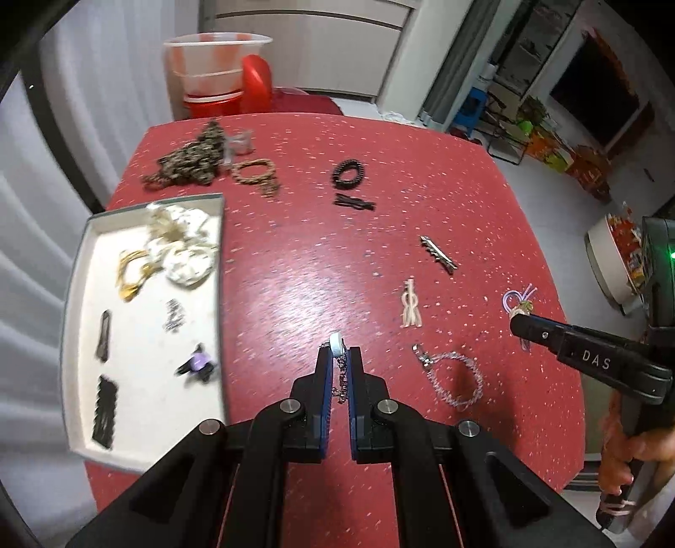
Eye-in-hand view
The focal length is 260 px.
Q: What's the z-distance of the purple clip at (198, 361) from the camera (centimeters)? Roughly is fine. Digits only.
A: 20
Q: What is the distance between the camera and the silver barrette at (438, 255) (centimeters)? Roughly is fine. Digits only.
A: 32
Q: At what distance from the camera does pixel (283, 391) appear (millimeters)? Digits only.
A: 227
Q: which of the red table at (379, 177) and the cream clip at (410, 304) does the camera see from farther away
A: red table
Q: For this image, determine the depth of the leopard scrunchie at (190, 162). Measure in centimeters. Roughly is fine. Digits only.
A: 28
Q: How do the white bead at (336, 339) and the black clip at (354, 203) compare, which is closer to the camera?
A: white bead
